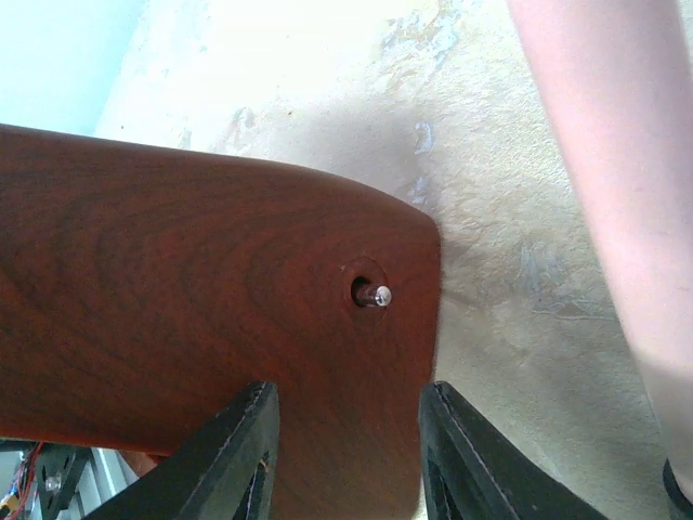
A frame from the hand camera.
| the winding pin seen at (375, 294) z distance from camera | 12 cm. |
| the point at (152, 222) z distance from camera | 9 cm. |
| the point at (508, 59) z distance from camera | 15 cm. |
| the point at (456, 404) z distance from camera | 8 cm. |
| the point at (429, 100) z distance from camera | 17 cm. |
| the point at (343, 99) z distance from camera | 21 cm. |
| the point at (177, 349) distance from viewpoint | 9 cm. |
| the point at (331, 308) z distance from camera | 11 cm. |
